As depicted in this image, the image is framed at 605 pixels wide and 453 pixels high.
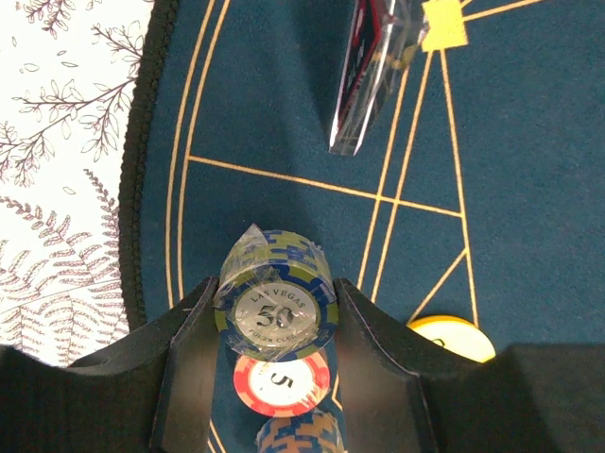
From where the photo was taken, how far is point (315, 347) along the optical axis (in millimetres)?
126

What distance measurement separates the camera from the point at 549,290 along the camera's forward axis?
17.5 centimetres

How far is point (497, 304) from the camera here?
0.176m

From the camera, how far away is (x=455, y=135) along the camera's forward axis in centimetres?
15.2

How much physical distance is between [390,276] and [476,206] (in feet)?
0.142

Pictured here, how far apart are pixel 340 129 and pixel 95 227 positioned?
0.106 meters

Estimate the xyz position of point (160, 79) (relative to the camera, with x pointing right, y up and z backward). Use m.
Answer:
(-0.050, 0.052, -0.142)

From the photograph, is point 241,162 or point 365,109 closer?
point 365,109

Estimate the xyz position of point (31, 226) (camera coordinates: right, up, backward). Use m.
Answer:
(-0.111, 0.000, -0.161)

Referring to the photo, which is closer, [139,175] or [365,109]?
[365,109]

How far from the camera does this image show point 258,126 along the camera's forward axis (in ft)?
0.486

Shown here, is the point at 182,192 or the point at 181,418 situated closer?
the point at 181,418

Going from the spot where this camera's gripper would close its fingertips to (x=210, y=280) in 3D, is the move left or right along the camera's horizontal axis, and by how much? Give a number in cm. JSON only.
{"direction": "left", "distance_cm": 2.2}

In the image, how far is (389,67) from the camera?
95 mm

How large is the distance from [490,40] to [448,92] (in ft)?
0.071

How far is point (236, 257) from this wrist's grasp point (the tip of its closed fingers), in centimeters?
2.7

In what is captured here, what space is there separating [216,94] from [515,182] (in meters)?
0.118

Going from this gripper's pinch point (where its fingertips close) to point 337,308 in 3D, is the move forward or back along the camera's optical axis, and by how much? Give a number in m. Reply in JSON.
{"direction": "back", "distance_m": 0.040}

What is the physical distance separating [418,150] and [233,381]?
0.410 feet

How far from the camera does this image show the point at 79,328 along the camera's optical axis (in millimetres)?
176

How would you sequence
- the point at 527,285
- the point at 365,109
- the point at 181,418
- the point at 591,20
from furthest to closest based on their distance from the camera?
the point at 527,285 → the point at 591,20 → the point at 365,109 → the point at 181,418

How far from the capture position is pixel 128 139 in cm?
14.9

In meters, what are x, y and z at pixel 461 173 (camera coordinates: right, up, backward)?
(0.061, 0.020, -0.157)

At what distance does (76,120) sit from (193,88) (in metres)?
0.047

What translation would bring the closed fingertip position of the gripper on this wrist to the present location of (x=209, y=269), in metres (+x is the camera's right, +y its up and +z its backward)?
(-0.030, 0.003, -0.016)

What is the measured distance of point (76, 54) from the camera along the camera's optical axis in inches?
5.58

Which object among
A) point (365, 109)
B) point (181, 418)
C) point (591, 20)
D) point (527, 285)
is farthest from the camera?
point (527, 285)
